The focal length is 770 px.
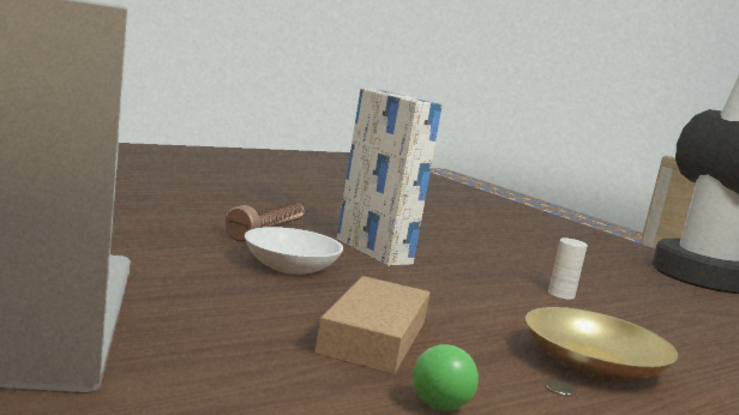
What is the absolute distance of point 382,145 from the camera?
83.1 cm

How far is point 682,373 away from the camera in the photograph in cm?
65.6

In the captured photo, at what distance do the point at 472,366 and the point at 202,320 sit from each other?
0.216 meters

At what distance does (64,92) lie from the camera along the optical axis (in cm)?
39.3

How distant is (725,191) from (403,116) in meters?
0.424

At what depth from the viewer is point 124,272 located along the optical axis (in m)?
0.634

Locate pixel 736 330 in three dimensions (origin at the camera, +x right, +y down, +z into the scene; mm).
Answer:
(371, 125, 804)

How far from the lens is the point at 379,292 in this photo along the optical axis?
0.640 m

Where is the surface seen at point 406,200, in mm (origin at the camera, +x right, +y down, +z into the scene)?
(38, -7, 815)

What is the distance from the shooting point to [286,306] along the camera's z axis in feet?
2.148

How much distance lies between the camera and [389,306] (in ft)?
1.997

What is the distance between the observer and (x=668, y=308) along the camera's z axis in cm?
84.1

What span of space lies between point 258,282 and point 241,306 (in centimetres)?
6.8

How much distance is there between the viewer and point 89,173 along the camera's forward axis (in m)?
0.409

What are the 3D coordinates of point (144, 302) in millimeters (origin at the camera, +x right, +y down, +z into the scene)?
(-180, 76, 609)
